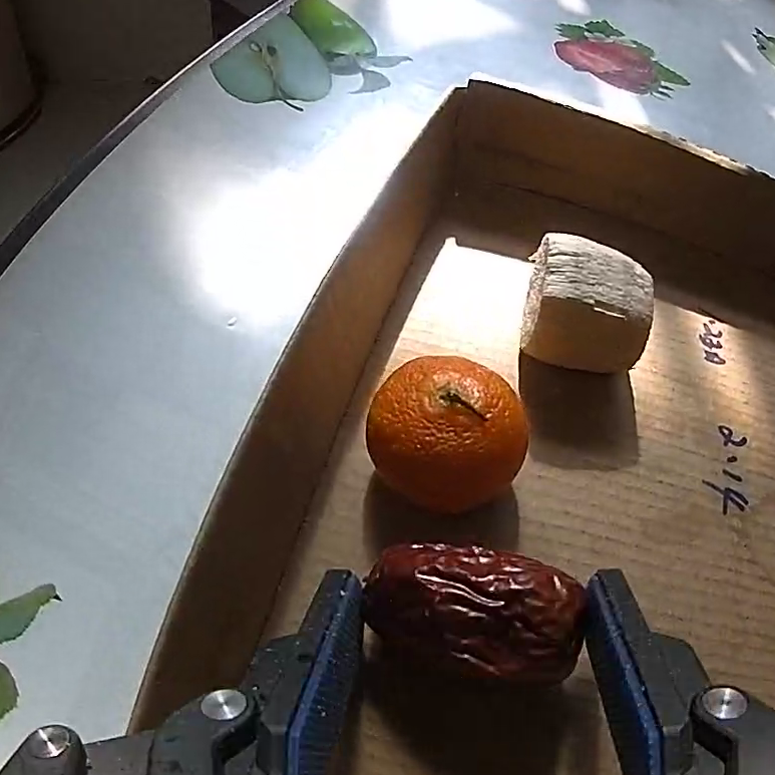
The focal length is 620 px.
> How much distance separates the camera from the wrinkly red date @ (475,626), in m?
The depth is 0.110m.
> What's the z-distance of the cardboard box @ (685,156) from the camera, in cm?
I'd say 18.3cm.
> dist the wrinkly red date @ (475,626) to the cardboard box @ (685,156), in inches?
Around 6.4in.
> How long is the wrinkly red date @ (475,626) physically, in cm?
Estimated 4.2cm.
